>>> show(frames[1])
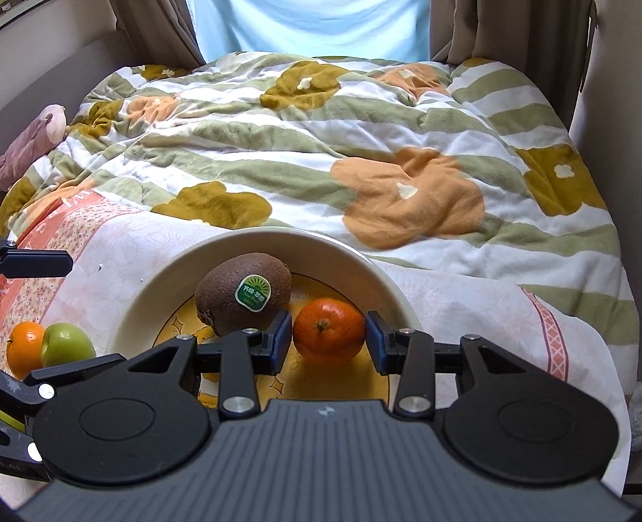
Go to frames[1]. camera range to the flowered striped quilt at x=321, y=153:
24.0 inches
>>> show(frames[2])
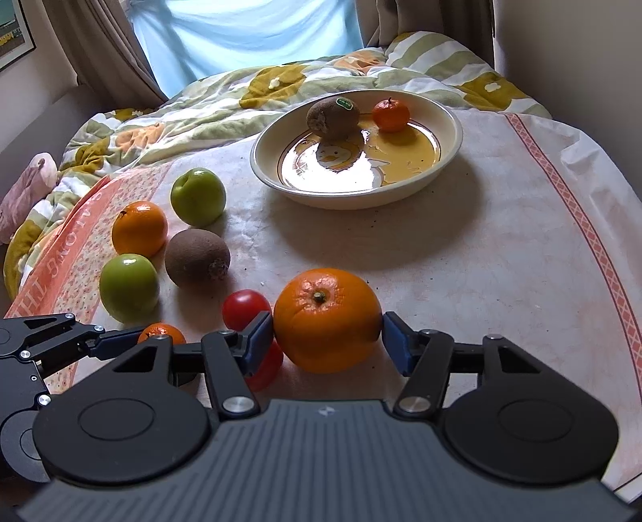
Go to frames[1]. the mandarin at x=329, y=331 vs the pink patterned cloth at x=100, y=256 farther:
the pink patterned cloth
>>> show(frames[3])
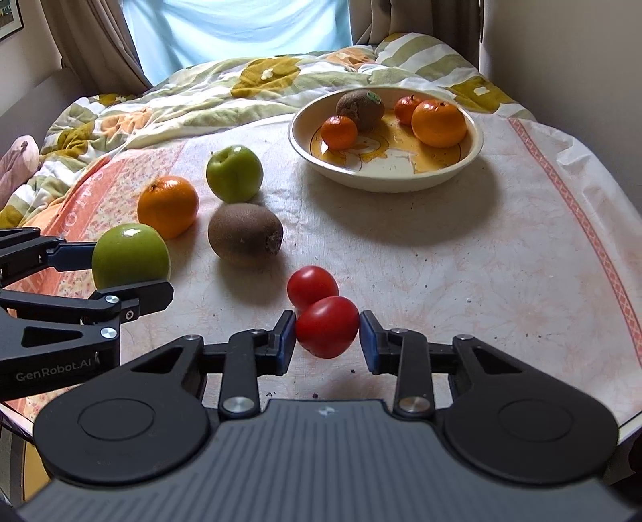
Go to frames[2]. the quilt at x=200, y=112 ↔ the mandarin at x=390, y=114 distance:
36.2 inches
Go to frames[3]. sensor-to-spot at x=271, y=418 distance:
2.1 inches
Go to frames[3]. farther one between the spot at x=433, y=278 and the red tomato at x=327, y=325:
the spot at x=433, y=278
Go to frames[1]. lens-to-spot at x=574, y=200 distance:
16.3 inches
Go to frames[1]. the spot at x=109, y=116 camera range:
32.4 inches
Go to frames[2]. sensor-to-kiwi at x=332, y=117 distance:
10.9 inches
